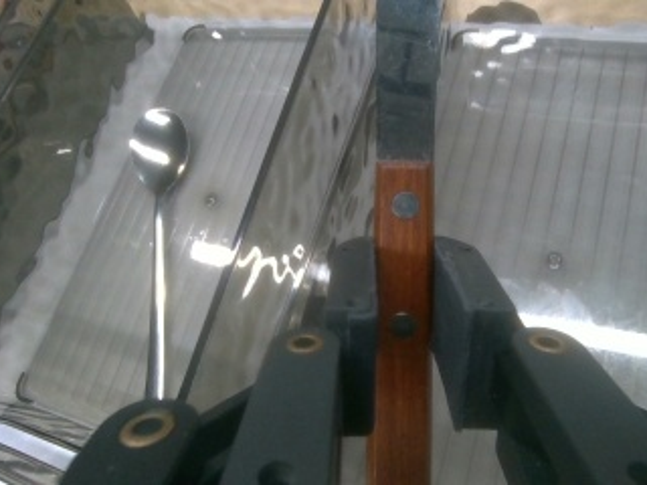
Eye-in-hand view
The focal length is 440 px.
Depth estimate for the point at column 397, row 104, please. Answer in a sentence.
Relative to the camera, the point at column 397, row 104 sits at a depth of 0.087 m.
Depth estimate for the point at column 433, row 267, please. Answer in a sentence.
Relative to the camera, the point at column 433, row 267 sits at a depth of 0.089 m.
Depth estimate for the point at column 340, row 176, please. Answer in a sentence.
Relative to the camera, the point at column 340, row 176 sits at a depth of 0.216 m.
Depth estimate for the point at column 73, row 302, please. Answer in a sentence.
Relative to the camera, the point at column 73, row 302 sits at a depth of 0.258 m.
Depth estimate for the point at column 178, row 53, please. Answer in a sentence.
Relative to the camera, the point at column 178, row 53 sits at a depth of 0.309 m.
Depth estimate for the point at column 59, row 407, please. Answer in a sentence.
Relative to the camera, the point at column 59, row 407 sits at a depth of 0.236 m.
